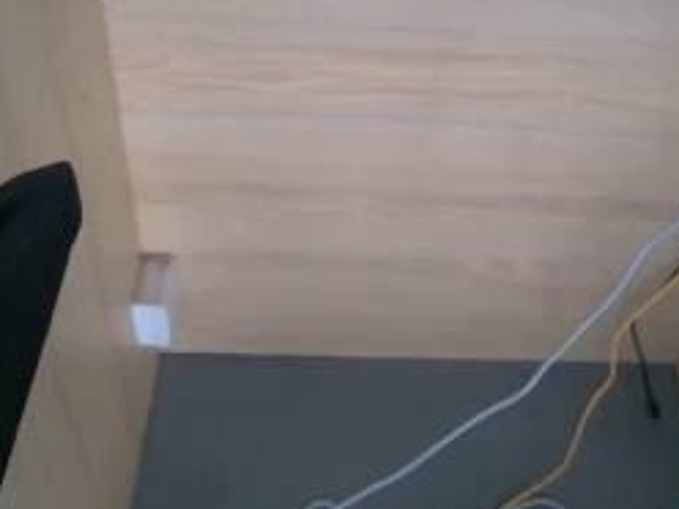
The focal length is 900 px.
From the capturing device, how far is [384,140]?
835 millimetres

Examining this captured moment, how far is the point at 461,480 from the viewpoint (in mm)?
1044

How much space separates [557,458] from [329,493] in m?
0.275

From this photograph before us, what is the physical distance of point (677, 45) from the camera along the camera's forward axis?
0.774 meters

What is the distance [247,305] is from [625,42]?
49.7 centimetres

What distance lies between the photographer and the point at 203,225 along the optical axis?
90.6cm

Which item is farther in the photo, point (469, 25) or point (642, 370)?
point (642, 370)

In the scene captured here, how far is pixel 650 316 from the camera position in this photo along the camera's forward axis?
1073 millimetres

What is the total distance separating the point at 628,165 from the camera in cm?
88.8

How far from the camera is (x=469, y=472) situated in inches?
41.29

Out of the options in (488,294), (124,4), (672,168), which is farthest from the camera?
(488,294)

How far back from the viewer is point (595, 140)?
857 mm

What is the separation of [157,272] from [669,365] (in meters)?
0.659

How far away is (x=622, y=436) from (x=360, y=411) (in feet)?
1.058

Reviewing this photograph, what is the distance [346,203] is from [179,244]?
179 millimetres

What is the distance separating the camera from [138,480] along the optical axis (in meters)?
1.021

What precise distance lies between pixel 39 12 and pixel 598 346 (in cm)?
80.6

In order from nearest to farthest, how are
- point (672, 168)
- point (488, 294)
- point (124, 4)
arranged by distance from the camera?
point (124, 4) → point (672, 168) → point (488, 294)

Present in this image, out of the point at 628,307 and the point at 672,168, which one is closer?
the point at 672,168

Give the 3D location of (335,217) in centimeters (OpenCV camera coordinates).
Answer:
(-0.3, -3.6, 91.2)

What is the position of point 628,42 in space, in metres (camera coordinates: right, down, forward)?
(0.253, -0.184, 0.767)

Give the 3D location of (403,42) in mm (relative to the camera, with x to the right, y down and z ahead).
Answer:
(55, -178, 750)

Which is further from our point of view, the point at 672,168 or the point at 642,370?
the point at 642,370
